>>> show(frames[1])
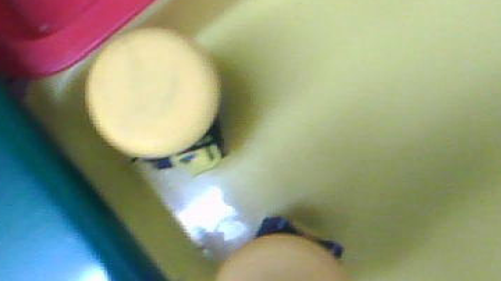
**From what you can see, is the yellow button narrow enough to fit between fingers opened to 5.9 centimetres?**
yes

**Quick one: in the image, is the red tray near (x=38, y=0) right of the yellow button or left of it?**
left

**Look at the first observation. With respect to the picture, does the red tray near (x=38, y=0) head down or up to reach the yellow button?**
down

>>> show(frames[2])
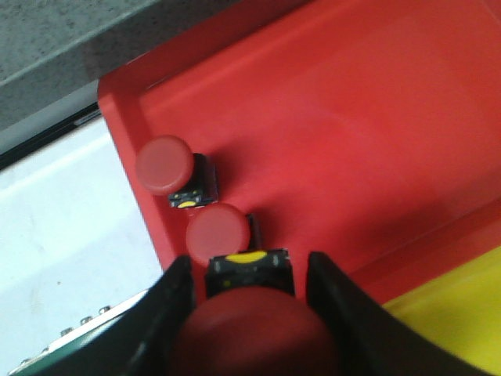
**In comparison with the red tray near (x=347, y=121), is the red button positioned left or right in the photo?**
left

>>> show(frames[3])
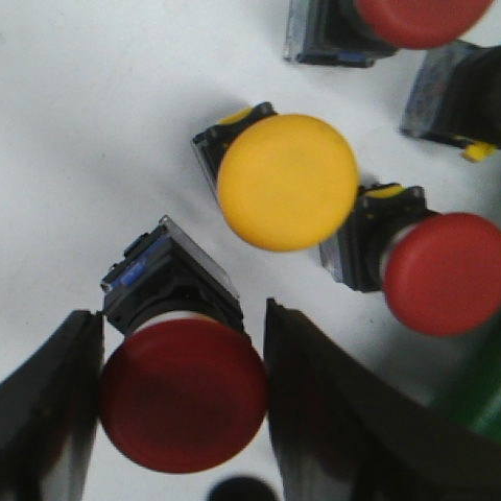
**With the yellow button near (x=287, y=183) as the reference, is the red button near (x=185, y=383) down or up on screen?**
down

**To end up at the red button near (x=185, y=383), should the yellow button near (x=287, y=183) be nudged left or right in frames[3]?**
left

